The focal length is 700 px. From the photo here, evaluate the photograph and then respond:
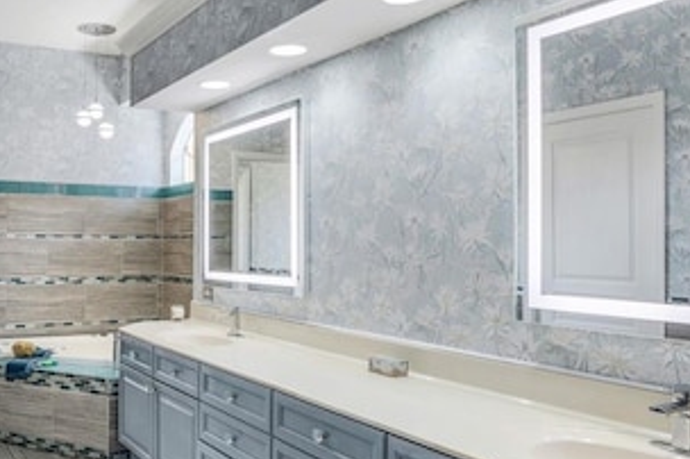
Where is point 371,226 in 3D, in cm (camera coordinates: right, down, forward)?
(9, -1, 301)

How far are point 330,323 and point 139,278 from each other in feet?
9.43

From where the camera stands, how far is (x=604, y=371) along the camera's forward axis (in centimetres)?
217

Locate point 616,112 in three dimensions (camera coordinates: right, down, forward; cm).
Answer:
(74, -33, 221)

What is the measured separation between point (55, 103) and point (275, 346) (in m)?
3.16

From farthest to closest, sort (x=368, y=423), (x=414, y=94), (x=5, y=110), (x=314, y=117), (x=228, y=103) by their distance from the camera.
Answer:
(x=5, y=110) > (x=228, y=103) > (x=314, y=117) > (x=414, y=94) > (x=368, y=423)

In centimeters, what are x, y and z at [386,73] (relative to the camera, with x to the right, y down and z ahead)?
(15, -62, 296)

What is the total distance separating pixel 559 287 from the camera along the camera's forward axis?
7.55 ft

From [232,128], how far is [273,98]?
0.43 m

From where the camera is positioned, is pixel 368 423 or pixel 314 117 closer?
pixel 368 423

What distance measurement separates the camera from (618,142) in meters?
2.20

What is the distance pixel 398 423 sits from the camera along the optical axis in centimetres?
200

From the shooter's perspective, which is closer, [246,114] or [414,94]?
[414,94]

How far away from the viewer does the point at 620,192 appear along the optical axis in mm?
2181

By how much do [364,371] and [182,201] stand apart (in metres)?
3.00

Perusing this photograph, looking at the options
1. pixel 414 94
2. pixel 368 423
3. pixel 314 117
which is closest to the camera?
pixel 368 423

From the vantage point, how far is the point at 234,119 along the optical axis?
4.02 meters

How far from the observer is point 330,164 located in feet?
10.7

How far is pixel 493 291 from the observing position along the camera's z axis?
2.48m

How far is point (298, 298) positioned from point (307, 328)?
0.20m

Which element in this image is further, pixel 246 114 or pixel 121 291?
pixel 121 291

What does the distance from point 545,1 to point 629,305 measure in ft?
3.13

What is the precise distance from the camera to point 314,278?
336 centimetres
